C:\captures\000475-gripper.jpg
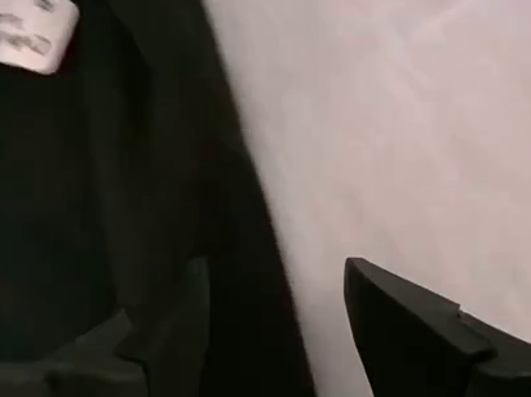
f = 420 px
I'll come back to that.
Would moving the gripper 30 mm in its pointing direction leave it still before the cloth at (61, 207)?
yep
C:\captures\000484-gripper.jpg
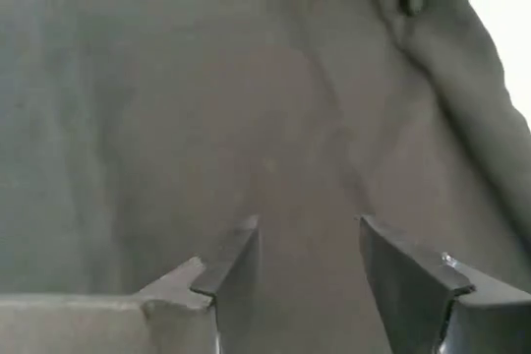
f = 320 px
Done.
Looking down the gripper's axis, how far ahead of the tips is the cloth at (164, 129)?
54 mm from the fingertips.
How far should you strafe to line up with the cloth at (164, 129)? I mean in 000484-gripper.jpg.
Roughly 67 mm left.
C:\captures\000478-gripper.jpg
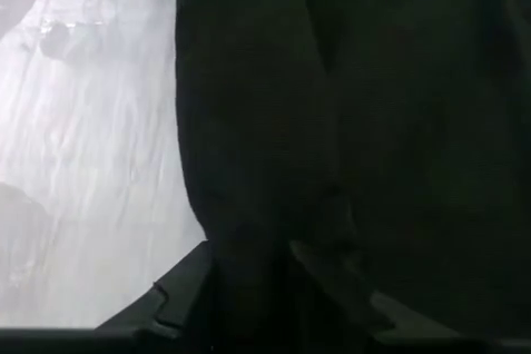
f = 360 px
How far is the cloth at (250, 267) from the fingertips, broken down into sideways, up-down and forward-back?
To get to the cloth at (250, 267): 2 mm left, 1 mm down and 7 mm back.
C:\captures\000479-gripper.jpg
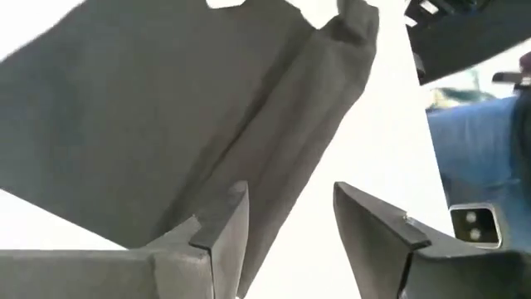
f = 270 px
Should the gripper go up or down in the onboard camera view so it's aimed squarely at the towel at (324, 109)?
Up, as the camera sees it.
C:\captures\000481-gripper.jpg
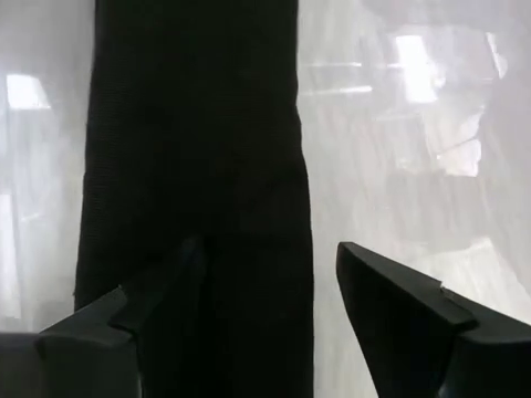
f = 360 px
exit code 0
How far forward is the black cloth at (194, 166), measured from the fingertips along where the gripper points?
About 11 mm.
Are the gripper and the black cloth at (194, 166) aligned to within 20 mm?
nope
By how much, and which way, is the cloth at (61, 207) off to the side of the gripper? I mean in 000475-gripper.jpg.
Roughly 83 mm left.
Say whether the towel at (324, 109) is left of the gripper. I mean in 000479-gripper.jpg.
nope
